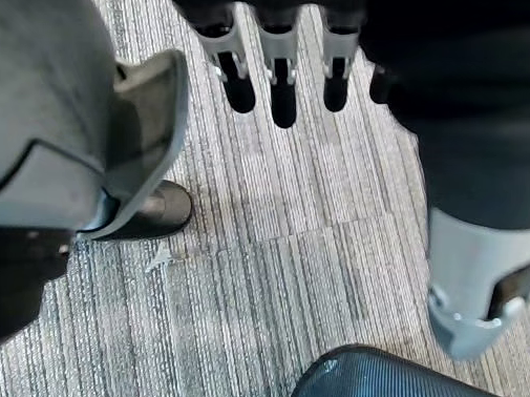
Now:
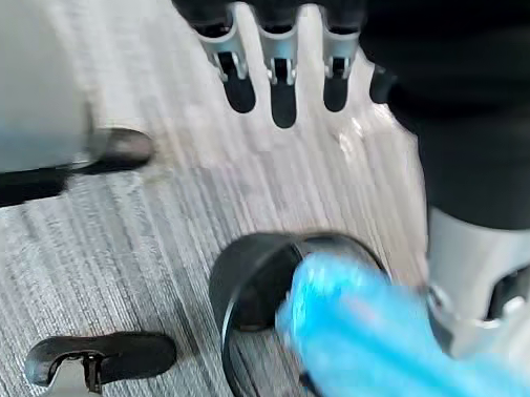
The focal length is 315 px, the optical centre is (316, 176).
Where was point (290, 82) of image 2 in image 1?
on the gripper
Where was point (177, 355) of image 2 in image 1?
out of view
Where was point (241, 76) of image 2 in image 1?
on the gripper
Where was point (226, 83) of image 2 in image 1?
on the gripper
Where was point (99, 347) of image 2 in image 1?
out of view
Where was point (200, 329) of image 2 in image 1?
out of view
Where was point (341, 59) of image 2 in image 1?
on the gripper
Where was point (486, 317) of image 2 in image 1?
on the gripper
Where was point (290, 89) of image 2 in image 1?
on the gripper
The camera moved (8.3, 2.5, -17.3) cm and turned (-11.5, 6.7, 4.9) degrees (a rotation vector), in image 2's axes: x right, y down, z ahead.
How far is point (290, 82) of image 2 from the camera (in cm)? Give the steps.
Match in image 1: it moves with the camera, so can't triangulate
Estimated depth: about 16.9 cm
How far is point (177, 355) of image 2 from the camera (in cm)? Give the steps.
Match in image 1: out of view, so can't triangulate
Estimated depth: about 52.3 cm
